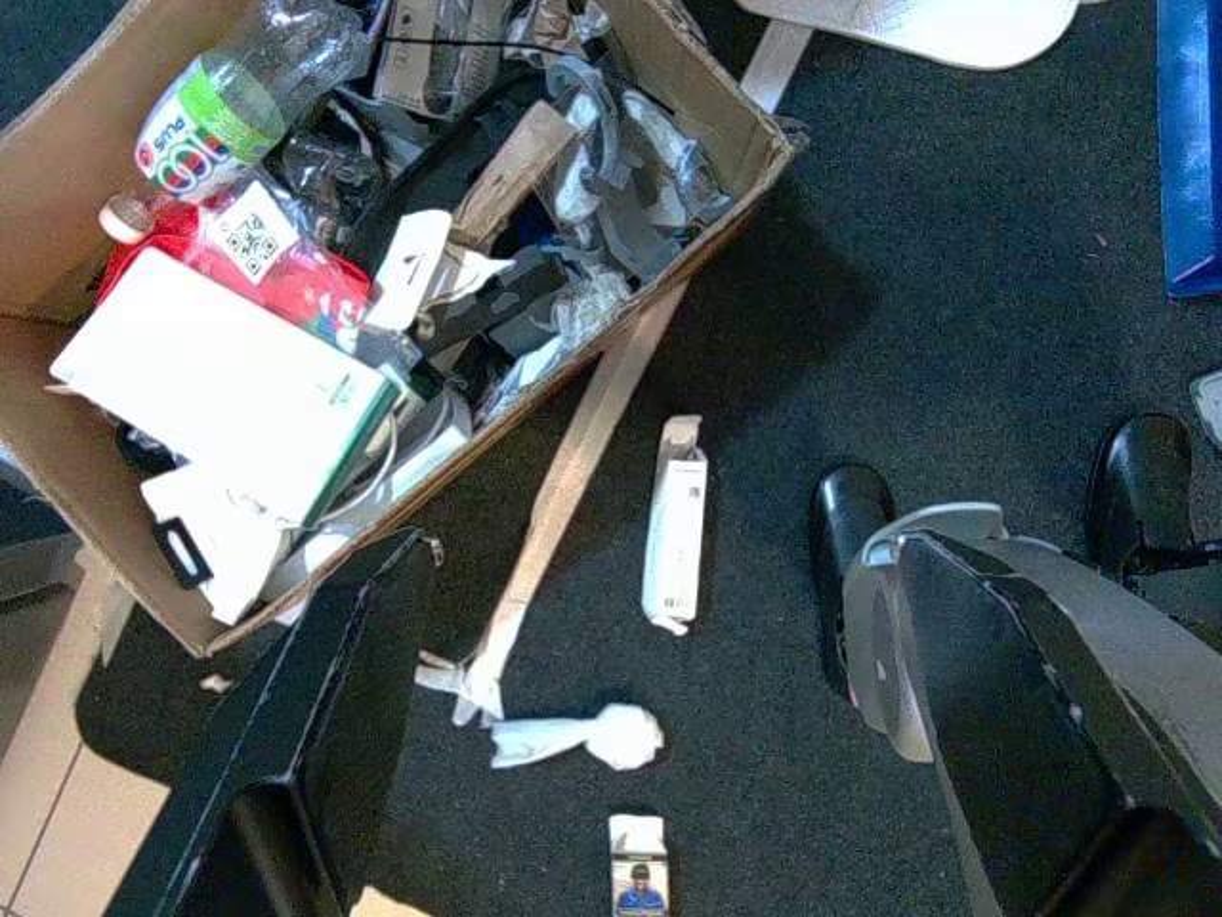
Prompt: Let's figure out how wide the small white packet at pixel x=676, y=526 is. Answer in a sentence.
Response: A gripper closing on the small white packet at pixel x=676, y=526 needs an opening of about 4.4 centimetres.

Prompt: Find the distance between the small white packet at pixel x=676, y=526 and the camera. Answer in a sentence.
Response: The image puts the small white packet at pixel x=676, y=526 at a depth of 60.6 centimetres.

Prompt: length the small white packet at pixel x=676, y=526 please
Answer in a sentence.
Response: The maximum extent of the small white packet at pixel x=676, y=526 is roughly 17.3 centimetres.

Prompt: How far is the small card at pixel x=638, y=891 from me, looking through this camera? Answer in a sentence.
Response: The estimated depth of the small card at pixel x=638, y=891 from the camera is 63.0 centimetres.

